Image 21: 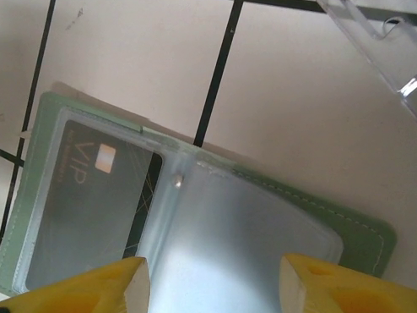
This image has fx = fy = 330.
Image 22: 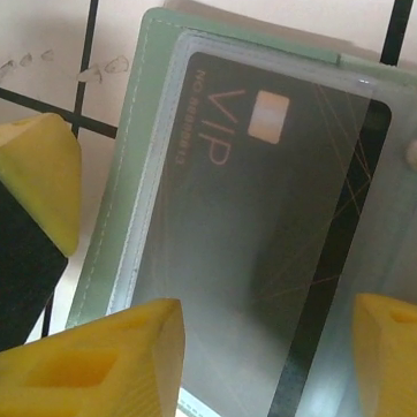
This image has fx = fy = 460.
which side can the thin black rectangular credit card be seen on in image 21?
Left
